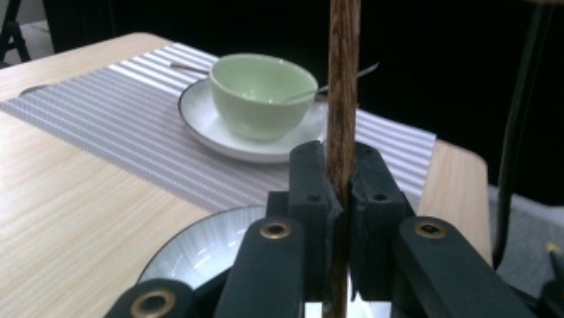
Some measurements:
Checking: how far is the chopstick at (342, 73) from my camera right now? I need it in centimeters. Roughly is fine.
8 cm.
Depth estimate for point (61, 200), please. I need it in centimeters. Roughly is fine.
31 cm.
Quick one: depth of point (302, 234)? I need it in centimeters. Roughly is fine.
7 cm.
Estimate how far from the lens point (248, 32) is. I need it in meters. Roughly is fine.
1.30 m.
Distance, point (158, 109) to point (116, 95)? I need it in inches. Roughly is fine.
2 in.
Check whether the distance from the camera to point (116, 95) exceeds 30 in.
No.
